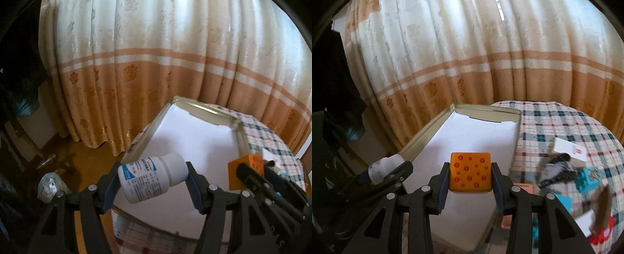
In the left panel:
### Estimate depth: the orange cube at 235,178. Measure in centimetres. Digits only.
10.9

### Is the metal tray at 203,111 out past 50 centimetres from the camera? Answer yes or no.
No

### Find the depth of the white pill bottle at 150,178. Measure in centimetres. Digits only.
8.4

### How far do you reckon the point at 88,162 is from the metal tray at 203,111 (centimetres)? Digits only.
91.1

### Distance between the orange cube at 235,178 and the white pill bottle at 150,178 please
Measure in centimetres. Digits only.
10.6

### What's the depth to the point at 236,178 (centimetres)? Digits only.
10.9

